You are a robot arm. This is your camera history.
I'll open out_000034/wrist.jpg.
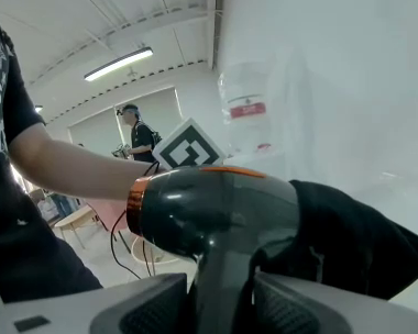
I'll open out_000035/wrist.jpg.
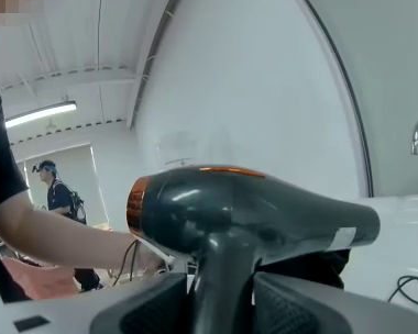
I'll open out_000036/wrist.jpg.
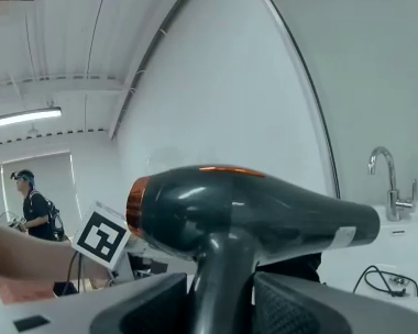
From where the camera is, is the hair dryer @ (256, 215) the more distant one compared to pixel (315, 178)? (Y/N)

N

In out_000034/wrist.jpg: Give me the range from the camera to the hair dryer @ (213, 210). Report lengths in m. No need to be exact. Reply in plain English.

The hair dryer @ (213, 210) sits 0.1 metres from the camera.

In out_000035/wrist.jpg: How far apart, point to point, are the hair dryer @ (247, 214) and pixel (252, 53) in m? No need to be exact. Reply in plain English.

A straight line from the hair dryer @ (247, 214) to pixel (252, 53) would be 0.9 metres long.

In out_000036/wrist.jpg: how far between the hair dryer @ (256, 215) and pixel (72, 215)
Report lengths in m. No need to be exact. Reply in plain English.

Pixel (72, 215) lies at a distance from the hair dryer @ (256, 215) of about 4.3 metres.

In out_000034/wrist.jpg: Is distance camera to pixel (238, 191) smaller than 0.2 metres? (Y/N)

Y

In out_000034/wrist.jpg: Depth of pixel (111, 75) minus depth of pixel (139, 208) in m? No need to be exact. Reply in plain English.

The additional distance from the camera to pixel (111, 75), beyond pixel (139, 208), is 3.1 metres.

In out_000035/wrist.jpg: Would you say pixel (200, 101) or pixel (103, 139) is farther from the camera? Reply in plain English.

When pixel (200, 101) and pixel (103, 139) are compared by camera distance, the farther is pixel (103, 139).

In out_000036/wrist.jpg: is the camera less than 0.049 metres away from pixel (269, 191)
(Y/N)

N

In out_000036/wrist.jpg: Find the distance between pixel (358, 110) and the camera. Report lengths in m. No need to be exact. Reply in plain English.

The distance from the camera to pixel (358, 110) is 0.6 metres.

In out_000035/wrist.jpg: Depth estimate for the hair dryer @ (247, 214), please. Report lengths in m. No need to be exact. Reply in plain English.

The z-distance from the camera to the hair dryer @ (247, 214) is 0.1 metres.

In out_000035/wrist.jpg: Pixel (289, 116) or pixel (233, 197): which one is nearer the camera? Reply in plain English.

The nearer to the camera, of pixel (289, 116) and pixel (233, 197), is pixel (233, 197).

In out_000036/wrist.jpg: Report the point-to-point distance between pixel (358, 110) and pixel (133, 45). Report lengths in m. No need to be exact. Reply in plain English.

The direct distance between pixel (358, 110) and pixel (133, 45) works out to 2.4 metres.

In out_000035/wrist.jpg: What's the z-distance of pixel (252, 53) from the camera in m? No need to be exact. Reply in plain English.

Relative to the camera, pixel (252, 53) sits at a depth of 0.8 metres.

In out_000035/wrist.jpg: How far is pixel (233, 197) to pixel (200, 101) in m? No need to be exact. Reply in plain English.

distance from pixel (233, 197) to pixel (200, 101) is roughly 1.3 metres

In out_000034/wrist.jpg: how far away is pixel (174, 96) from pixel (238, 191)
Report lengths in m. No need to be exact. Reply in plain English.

The direct distance between pixel (238, 191) and pixel (174, 96) works out to 4.3 metres.

